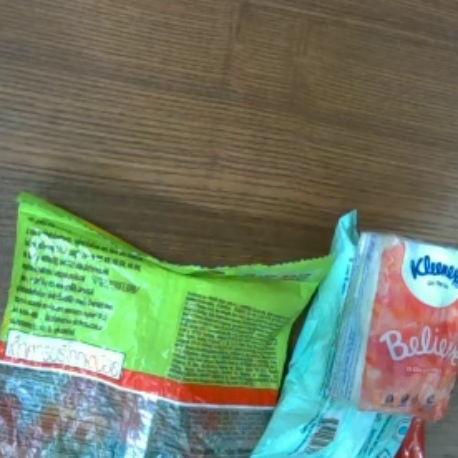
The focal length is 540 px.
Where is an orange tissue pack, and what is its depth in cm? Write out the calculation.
Position in the image: (415, 322)
Edges: (384, 412), (423, 243)
Apparent size = √((423 - 384)² + (412 - 243)²) = 173 px
Real size ≈ 7.1 cm
Distance = focal length × real size / apparent size = 540 × 7.1 / 173 = 22.2 cm
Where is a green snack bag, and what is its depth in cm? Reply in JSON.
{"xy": [131, 412], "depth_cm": 23.3}
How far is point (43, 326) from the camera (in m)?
0.226
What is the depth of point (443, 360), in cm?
22.4
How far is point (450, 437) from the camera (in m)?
0.309
